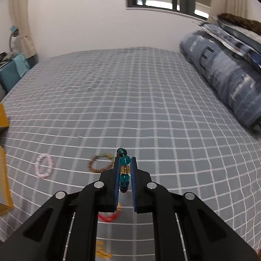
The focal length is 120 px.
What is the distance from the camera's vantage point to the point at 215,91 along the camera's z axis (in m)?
0.563

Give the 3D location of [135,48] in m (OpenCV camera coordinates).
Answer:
(0.040, -0.663, 0.850)

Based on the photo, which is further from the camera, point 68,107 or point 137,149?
point 68,107

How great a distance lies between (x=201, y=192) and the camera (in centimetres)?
22.5

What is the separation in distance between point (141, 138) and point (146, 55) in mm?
728

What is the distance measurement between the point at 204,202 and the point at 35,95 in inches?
34.64

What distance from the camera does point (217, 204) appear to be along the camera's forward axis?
198mm

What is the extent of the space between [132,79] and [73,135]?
0.423m

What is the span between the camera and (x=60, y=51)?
866 mm

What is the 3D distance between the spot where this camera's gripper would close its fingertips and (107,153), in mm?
182

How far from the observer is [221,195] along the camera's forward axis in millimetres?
209

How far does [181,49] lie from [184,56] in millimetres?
99

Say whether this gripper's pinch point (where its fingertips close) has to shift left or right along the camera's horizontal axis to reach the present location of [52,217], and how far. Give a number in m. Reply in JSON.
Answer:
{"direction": "left", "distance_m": 0.035}

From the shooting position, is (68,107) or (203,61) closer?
(68,107)

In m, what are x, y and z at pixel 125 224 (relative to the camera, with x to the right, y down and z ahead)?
(-0.008, 0.184, 0.190)

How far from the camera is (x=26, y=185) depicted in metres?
0.217

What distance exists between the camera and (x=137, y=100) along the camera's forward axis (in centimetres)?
47.7

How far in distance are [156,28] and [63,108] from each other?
93.0cm

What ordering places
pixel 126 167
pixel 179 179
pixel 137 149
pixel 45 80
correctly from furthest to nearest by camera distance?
pixel 45 80
pixel 137 149
pixel 179 179
pixel 126 167

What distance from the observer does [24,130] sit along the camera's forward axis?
34.9 centimetres

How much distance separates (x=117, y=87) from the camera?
1.788 ft

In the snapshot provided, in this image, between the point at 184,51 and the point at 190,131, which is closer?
the point at 190,131

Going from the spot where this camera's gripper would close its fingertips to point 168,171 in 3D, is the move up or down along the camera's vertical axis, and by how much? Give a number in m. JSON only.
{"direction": "down", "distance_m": 0.058}

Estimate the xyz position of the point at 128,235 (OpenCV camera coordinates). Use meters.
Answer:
(-0.002, 0.202, 0.174)

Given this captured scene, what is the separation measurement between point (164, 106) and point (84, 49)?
36.80 inches

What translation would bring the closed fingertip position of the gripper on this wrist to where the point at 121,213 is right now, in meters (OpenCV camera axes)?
(-0.013, 0.127, 0.077)

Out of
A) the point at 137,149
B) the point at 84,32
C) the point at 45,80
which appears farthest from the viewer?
the point at 84,32
